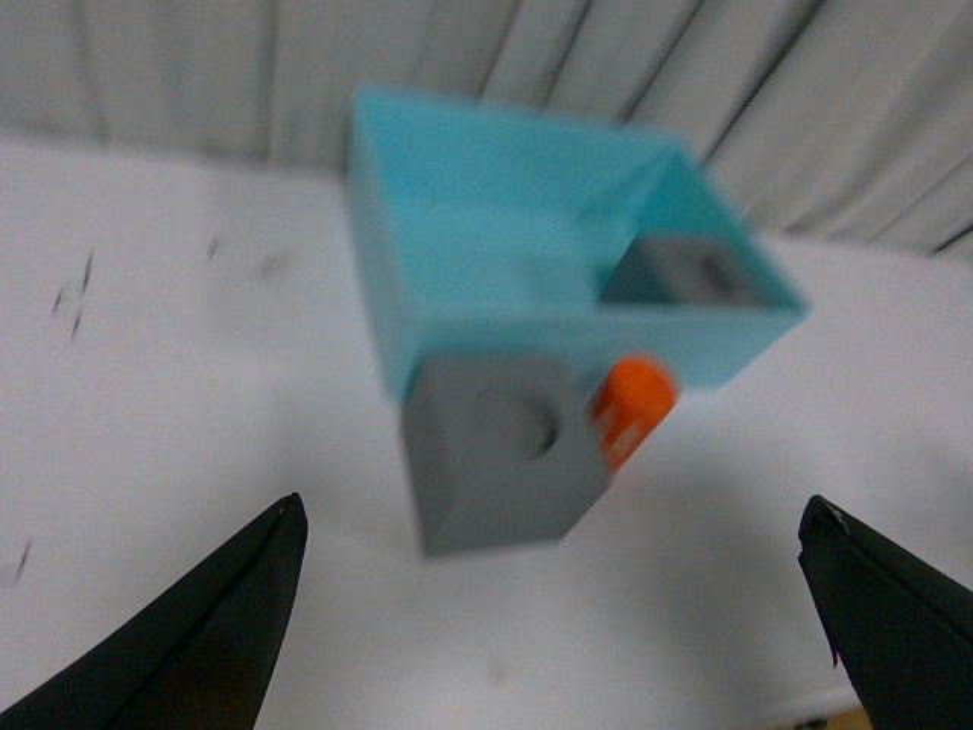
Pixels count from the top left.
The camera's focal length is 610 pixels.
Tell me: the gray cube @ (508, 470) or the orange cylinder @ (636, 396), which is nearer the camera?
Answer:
The gray cube
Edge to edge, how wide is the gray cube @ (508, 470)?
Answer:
4.5 in
